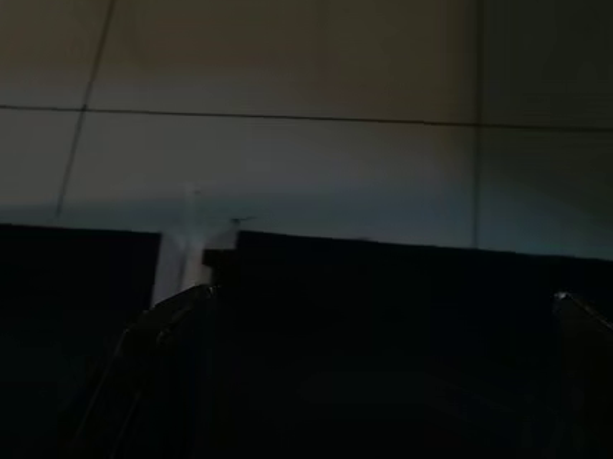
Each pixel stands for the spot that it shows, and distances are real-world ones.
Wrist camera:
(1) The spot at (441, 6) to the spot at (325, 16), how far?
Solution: 0.109 meters
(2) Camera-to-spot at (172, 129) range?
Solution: 0.529 meters
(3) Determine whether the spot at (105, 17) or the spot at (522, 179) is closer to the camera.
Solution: the spot at (522, 179)
